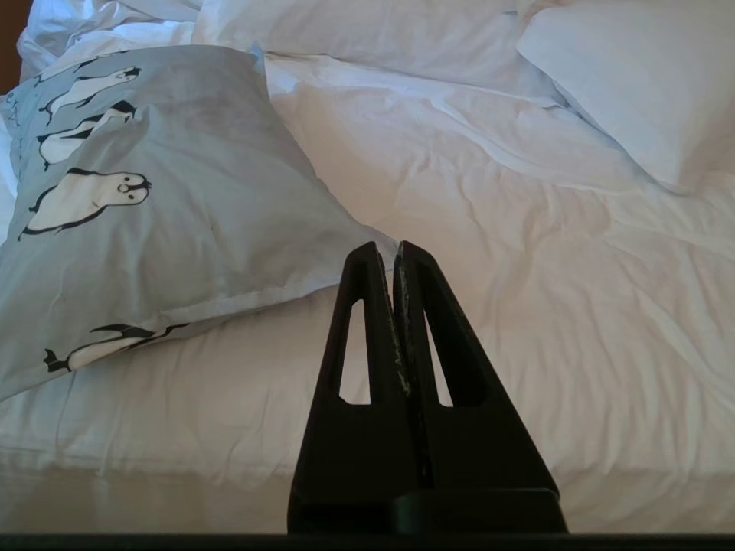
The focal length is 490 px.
(1) Let me know the depth of point column 611, row 355.
A: 36.9 inches
B: 20.5 inches
Solution: B
(2) I want to know how far point column 249, row 130 is from point column 455, row 29.
A: 85.2 inches
B: 56.2 inches
C: 24.4 inches
D: 37.0 inches
Solution: C
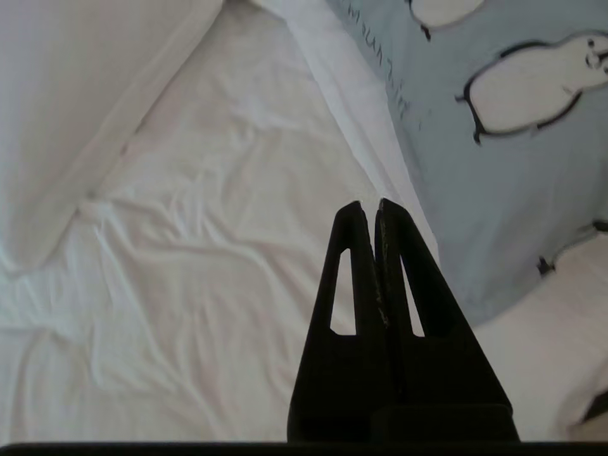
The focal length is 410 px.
(3) Let me know the depth of point column 252, row 261.
A: 14.4 inches
B: 21.8 inches
C: 9.4 inches
Solution: B
(4) I want to know how far point column 252, row 261 is from point column 491, row 44.
A: 14.8 inches
B: 30.4 inches
Solution: A
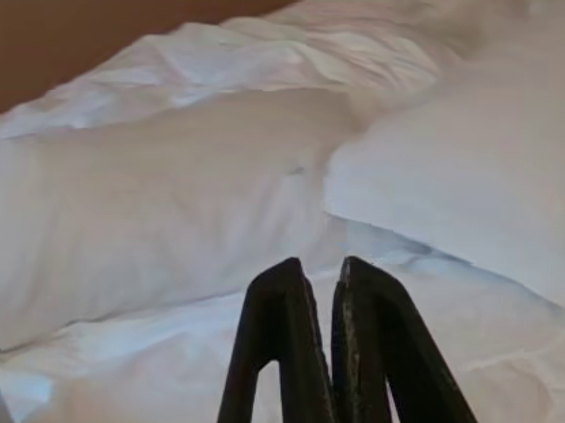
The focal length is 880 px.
(5) Let me know the depth of point column 183, row 34.
A: 43.7 inches
B: 73.0 inches
C: 26.2 inches
D: 15.7 inches
Solution: B
(6) I want to know how far point column 66, row 17 is from point column 116, row 139.
A: 58.0 inches
B: 35.2 inches
Solution: A
